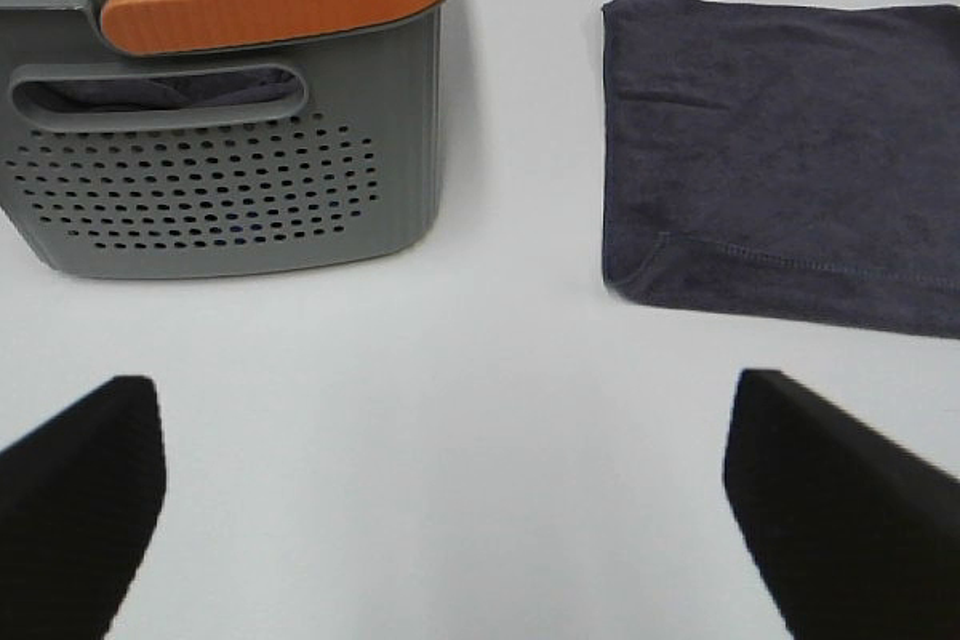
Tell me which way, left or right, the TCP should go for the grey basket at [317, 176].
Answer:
Left
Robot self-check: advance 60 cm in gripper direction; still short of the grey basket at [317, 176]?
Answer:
No
